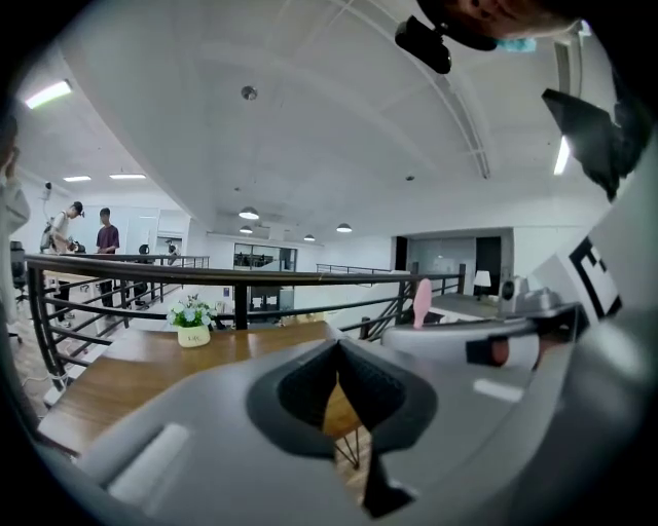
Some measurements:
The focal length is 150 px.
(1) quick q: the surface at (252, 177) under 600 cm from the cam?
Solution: Yes.
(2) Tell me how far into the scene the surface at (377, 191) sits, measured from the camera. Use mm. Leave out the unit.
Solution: 4333
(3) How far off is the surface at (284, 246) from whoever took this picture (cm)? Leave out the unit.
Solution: 723.5
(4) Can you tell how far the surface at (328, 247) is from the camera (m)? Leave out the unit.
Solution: 7.358
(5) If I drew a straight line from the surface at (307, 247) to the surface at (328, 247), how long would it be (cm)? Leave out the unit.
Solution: 103.7
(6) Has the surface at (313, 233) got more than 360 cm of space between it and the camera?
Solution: Yes.
